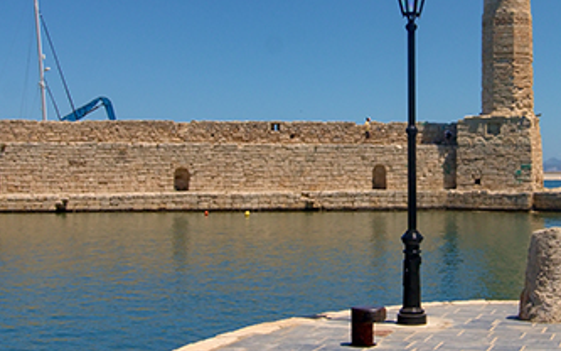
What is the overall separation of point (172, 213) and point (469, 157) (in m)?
9.75

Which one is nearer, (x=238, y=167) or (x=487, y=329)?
(x=487, y=329)

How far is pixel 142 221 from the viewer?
23.4 m

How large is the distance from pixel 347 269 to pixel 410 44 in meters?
6.60

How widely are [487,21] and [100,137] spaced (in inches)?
522

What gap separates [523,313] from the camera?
8.28 metres

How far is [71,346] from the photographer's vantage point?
30.7ft

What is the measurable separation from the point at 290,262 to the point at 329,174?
512 inches

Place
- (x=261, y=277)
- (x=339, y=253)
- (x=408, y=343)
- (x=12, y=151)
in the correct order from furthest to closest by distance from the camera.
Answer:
(x=12, y=151), (x=339, y=253), (x=261, y=277), (x=408, y=343)

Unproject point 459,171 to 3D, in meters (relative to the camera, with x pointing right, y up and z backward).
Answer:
(5.94, 0.13, -27.93)

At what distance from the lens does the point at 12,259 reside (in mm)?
15933

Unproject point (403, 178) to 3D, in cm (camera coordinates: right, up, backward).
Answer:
(420, -9, -2877)

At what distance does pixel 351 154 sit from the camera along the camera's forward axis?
28.2m

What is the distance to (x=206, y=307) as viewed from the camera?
11.3m

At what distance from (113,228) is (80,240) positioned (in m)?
2.67

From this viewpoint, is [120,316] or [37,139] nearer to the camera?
[120,316]

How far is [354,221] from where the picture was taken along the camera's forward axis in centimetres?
2346

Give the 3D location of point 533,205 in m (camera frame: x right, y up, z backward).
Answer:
(8.11, -0.96, -26.81)

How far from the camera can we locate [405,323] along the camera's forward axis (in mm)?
8203

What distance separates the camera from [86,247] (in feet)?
58.0

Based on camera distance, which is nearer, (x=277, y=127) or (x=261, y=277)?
(x=261, y=277)

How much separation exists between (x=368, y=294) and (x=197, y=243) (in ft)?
23.0

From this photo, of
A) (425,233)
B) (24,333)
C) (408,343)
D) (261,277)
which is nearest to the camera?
(408,343)
